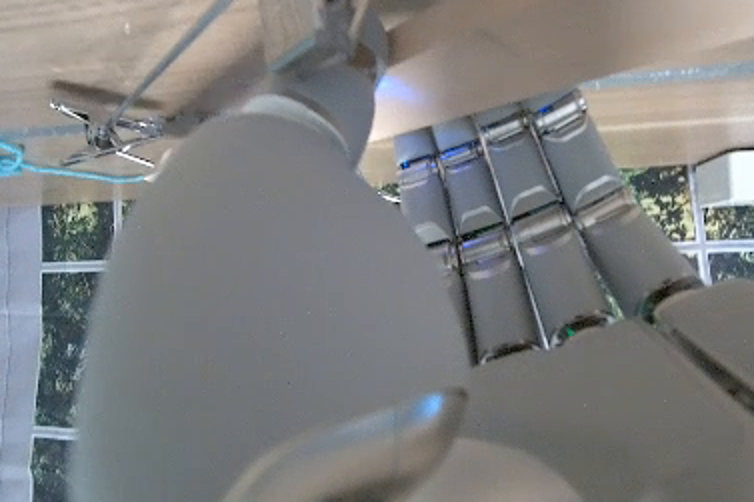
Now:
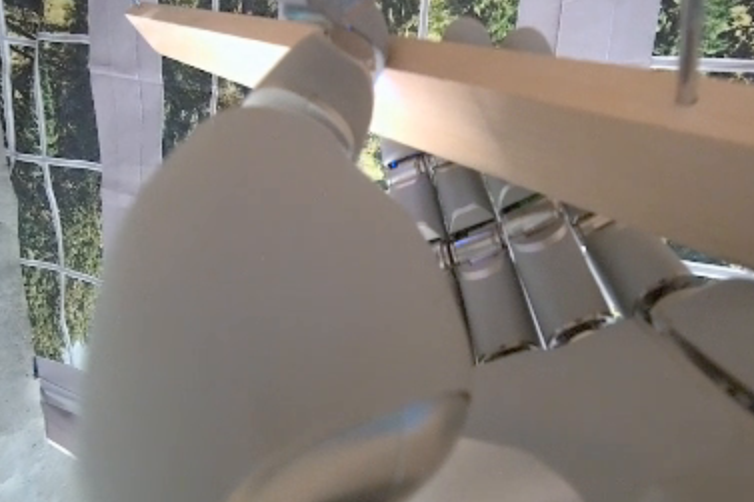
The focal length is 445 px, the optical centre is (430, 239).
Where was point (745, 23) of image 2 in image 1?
[655, 212]
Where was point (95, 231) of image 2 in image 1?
out of view
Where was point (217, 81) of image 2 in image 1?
hidden
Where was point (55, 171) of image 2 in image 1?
out of view
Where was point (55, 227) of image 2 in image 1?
out of view
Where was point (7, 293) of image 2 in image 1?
out of view
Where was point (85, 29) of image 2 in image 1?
out of view
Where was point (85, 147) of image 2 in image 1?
out of view
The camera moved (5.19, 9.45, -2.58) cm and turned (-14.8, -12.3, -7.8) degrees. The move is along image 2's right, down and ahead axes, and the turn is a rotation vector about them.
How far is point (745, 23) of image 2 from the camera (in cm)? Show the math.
Same point in image 1: (655, 212)
Lens distortion: small, but non-square pixels can throw off triangulation
Estimated depth ~ 45.6 cm
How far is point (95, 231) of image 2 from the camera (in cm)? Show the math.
Same point in image 1: out of view, so can't triangulate
Estimated depth ~ 83.2 cm
